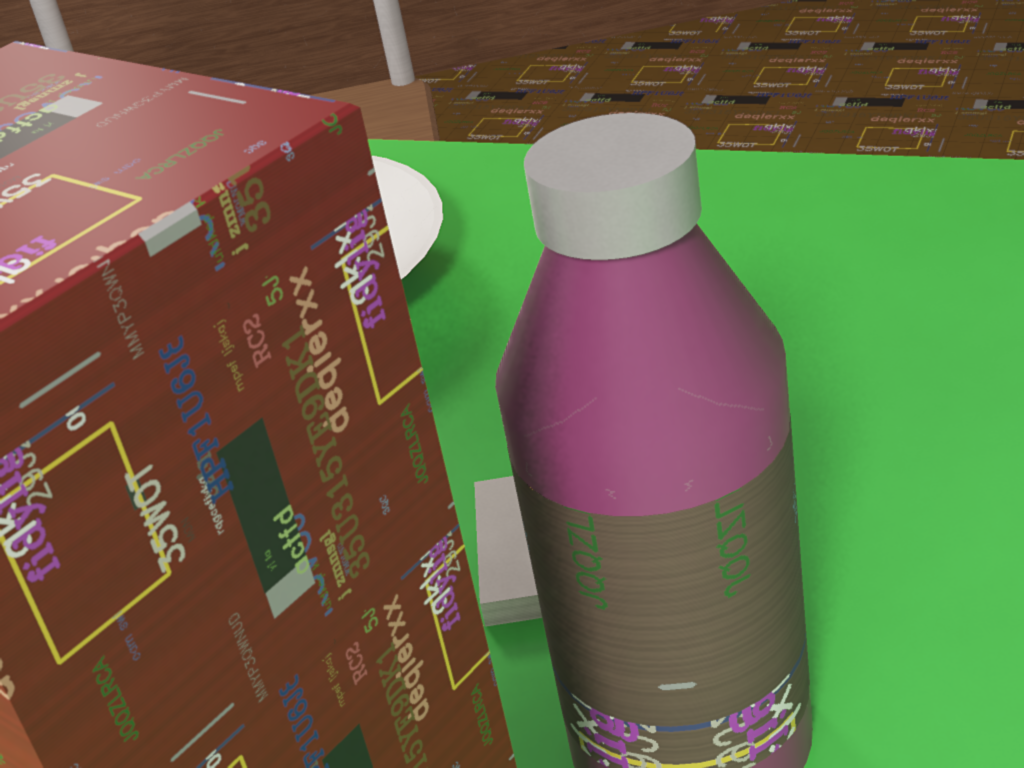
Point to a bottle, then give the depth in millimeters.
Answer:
(654, 465), 264 millimeters

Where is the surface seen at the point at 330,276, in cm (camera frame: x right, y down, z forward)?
(-2.2, -1.3, 18.3)

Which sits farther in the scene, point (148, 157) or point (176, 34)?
point (176, 34)

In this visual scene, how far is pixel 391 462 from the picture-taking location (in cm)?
20.0

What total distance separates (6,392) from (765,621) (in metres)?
0.182

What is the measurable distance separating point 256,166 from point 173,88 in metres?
0.030

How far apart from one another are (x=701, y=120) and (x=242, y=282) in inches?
99.65

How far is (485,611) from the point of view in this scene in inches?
14.93

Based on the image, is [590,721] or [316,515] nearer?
[316,515]

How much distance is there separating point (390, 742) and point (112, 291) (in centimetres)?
8.8

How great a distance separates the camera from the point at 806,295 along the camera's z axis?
1.592 feet

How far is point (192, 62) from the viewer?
9.679ft

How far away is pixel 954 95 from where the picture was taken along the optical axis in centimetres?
255.4

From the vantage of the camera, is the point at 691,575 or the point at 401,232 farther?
the point at 401,232

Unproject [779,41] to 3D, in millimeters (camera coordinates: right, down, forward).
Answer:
(513, -656, 2864)

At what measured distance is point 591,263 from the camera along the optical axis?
260 millimetres

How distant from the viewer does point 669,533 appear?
0.273 m

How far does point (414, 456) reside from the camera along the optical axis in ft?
0.669
